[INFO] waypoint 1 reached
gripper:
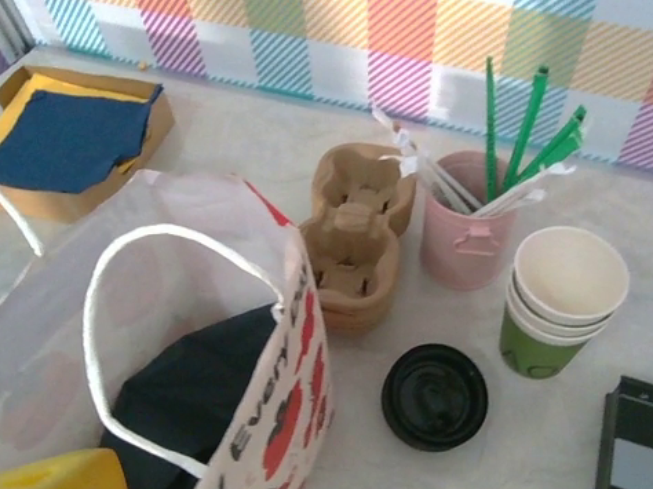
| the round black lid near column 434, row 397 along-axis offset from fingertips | 0.315 meters |
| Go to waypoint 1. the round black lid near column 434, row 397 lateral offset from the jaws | 0.044 meters to the right |
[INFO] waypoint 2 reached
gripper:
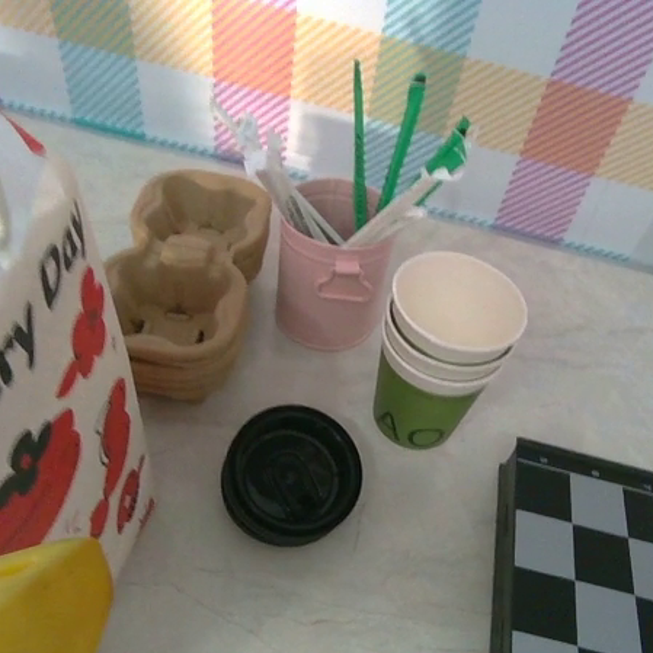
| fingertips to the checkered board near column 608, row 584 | 0.326 meters |
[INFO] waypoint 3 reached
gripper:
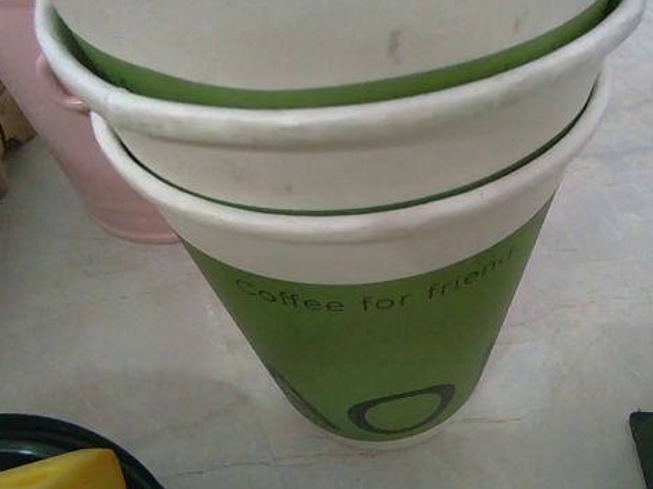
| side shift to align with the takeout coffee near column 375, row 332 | 0.003 meters to the left |
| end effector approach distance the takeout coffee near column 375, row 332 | 0.013 meters |
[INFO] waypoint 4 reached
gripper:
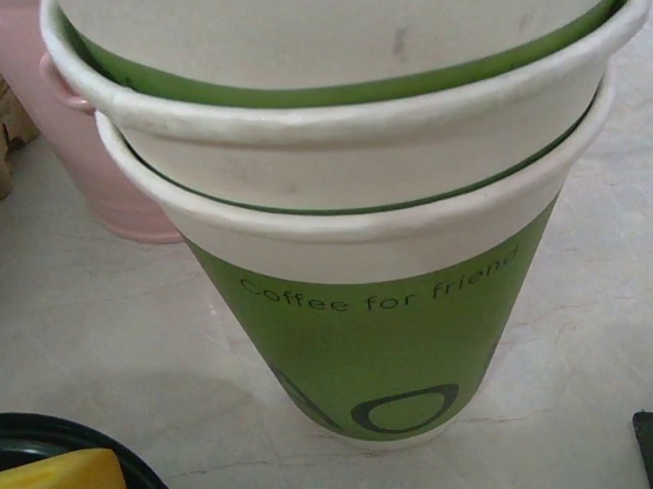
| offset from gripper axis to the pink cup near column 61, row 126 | 0.111 meters to the left / 0.036 meters up |
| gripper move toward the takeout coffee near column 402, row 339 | 0.002 meters to the right / 0.018 meters up / 0.016 meters forward |
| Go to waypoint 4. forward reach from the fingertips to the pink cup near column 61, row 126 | 0.117 meters |
